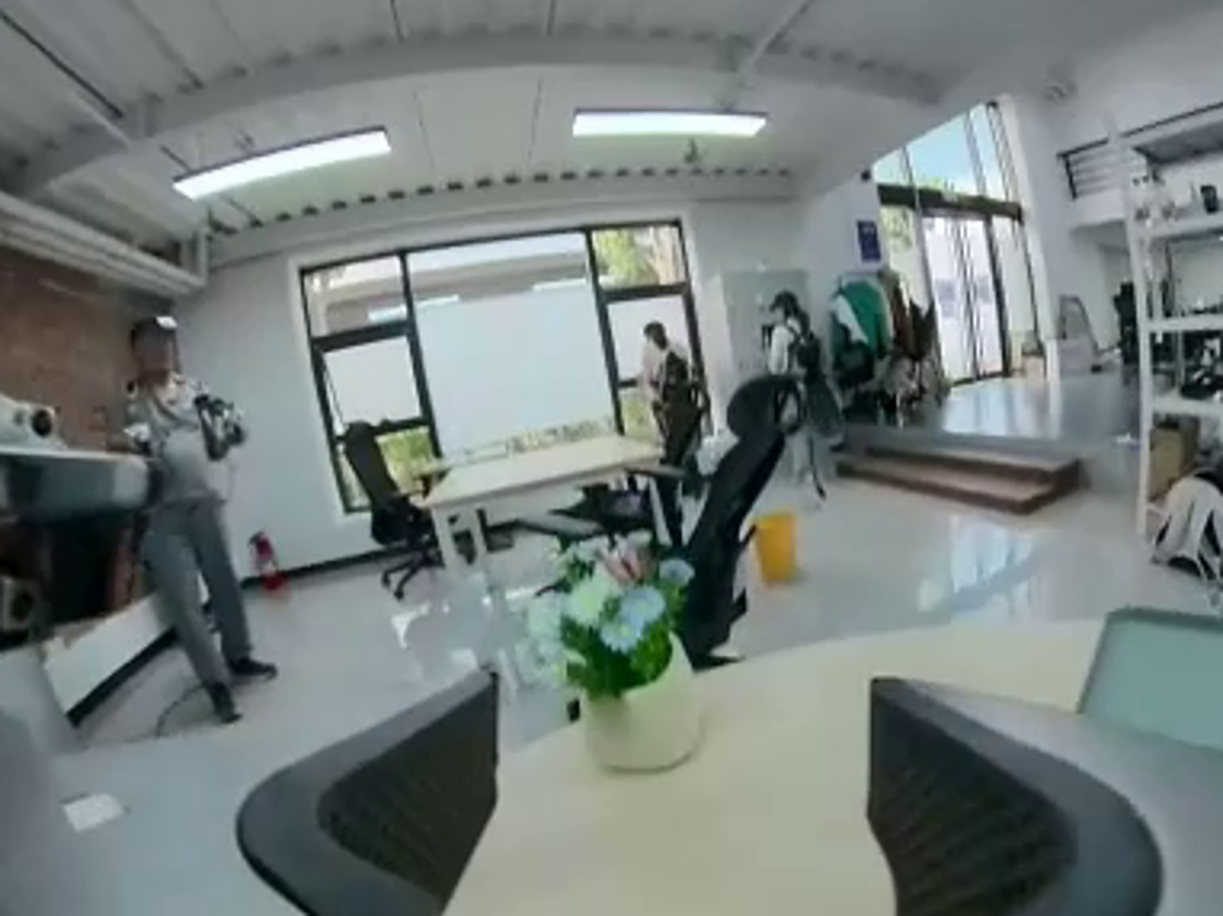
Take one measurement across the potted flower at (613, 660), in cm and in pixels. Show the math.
Actual size ≈ 20.1 cm
Edge pixels: (606, 544), (620, 768)
Size in the image = √((620 − 606)² + (768 − 544)²) = 224 px
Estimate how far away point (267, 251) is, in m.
3.09
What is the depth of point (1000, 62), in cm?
224.6
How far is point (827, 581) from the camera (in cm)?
224.1
